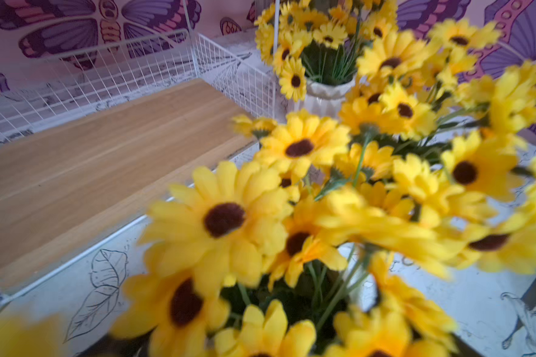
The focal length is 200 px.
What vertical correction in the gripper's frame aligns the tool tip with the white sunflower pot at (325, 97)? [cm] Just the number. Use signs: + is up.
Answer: 5.6
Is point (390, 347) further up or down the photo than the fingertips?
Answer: down
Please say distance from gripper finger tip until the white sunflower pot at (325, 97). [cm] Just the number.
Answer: 22.8
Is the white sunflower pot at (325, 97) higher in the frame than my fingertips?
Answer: yes
